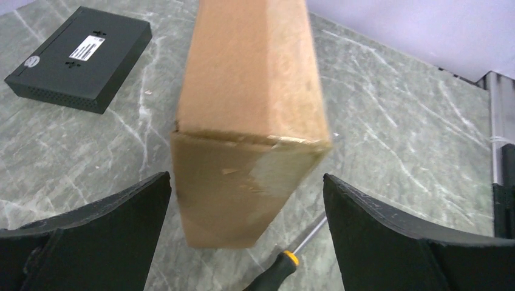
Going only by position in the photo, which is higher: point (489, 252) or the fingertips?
The fingertips
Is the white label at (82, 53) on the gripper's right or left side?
Left
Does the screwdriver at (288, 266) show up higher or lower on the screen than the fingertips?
Lower
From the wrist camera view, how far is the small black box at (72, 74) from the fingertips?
Approx. 0.277 metres
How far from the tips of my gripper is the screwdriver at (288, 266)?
Approx. 0.124 metres
